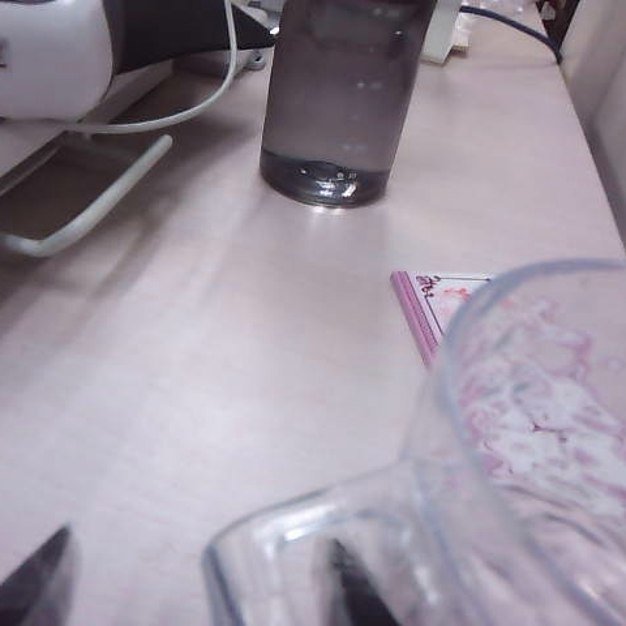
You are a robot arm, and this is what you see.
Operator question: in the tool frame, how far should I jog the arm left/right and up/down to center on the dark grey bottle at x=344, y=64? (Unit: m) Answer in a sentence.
It's 0.047 m right and 0.049 m up in the gripper's frame.
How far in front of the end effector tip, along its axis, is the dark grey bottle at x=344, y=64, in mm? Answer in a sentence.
The approach-axis offset between the TCP and the dark grey bottle at x=344, y=64 is 218 mm.
